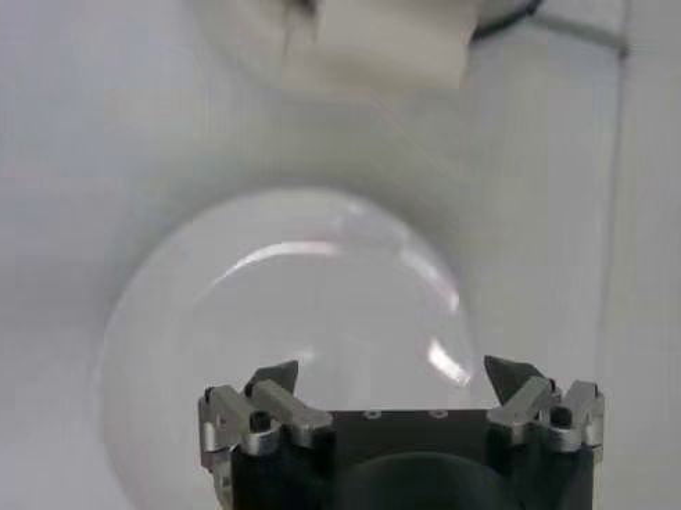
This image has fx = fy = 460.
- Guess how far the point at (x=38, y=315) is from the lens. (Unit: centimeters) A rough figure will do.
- 35 cm
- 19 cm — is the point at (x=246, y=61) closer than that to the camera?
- nope
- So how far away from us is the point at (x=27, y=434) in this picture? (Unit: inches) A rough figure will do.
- 14 in
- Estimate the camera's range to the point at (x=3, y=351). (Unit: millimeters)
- 347 mm
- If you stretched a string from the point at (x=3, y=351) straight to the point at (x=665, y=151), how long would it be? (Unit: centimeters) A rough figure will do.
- 62 cm
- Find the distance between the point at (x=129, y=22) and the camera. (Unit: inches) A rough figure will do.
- 15 in
